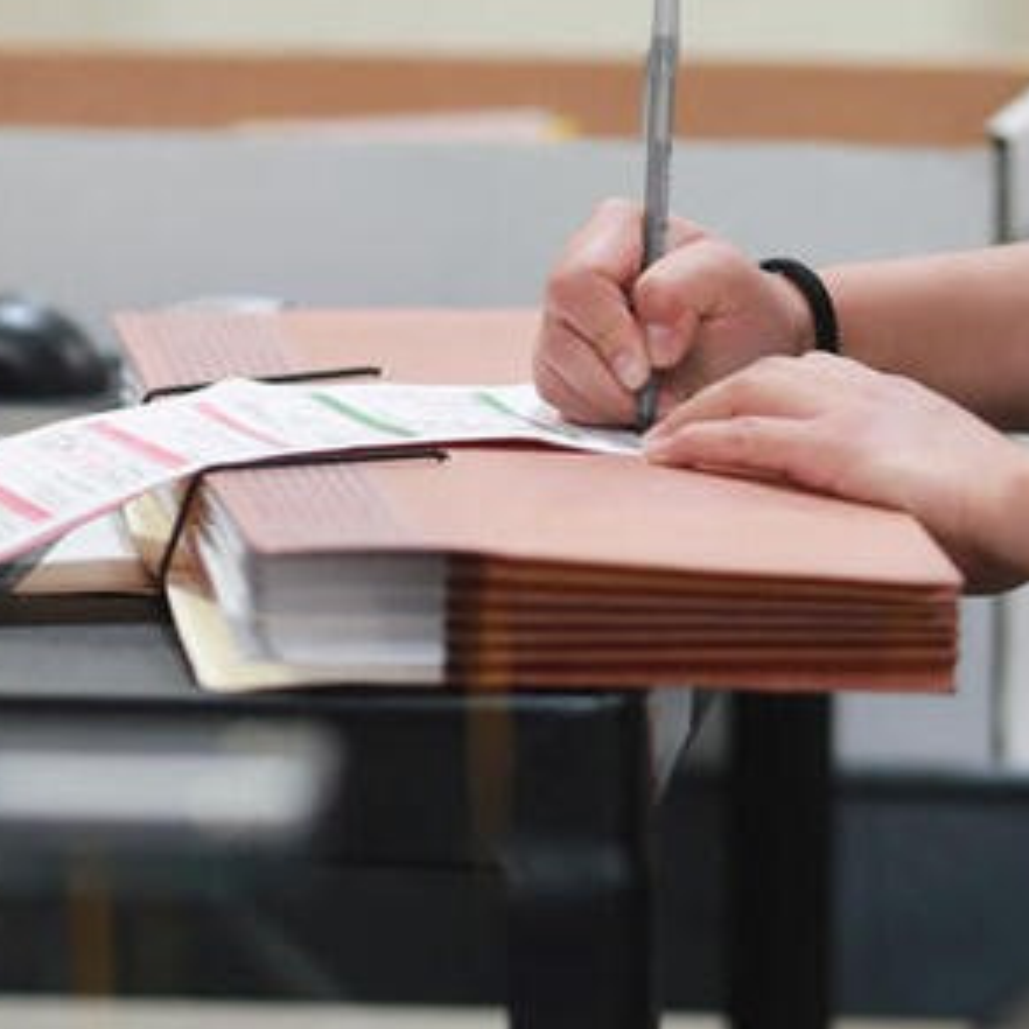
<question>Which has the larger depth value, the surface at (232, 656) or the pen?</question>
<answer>The pen</answer>
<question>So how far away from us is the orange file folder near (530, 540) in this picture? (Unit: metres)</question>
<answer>About 1.57 m</answer>
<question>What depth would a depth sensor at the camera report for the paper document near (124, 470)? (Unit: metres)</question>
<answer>About 1.72 m</answer>
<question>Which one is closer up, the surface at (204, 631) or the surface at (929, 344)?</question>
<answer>The surface at (204, 631)</answer>
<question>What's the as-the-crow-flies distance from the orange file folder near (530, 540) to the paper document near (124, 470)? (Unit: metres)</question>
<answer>About 0.20 m</answer>
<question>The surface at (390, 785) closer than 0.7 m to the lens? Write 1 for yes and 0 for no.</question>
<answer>0</answer>
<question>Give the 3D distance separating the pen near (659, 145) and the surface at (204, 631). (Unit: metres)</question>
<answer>About 0.35 m</answer>
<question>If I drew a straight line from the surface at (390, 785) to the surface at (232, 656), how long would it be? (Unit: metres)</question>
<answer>About 0.08 m</answer>
